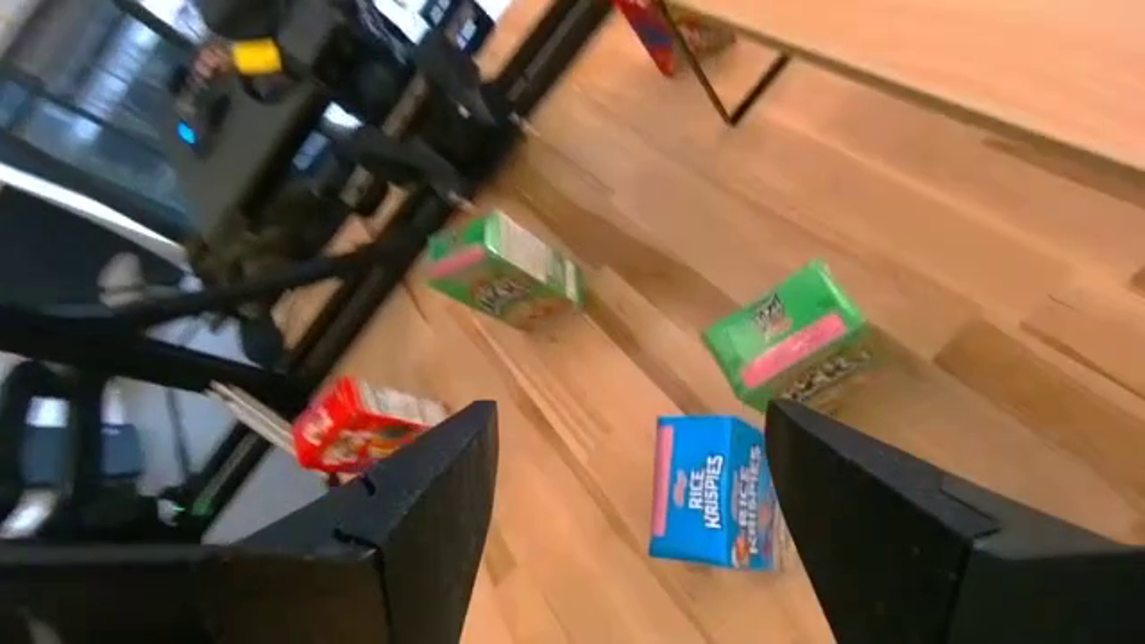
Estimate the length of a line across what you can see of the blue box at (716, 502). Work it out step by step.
Physical size ~ 7.0 cm
Endpoints: (712, 566), (723, 416)
Apparent size = sqrt((723 - 712)**2 + (566 - 416)**2) = 150 px
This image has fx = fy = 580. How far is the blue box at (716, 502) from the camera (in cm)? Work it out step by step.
Depth = focal length * physical size / apparent size = 580 * 7.0 / 150 = 27.1 cm
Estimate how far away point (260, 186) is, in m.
0.885
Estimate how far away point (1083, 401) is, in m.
0.309
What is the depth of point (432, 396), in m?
0.586
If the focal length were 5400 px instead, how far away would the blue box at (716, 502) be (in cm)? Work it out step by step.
Depth = focal length * physical size / apparent size = 5400 * 7.0 / 150 = 252.0 cm
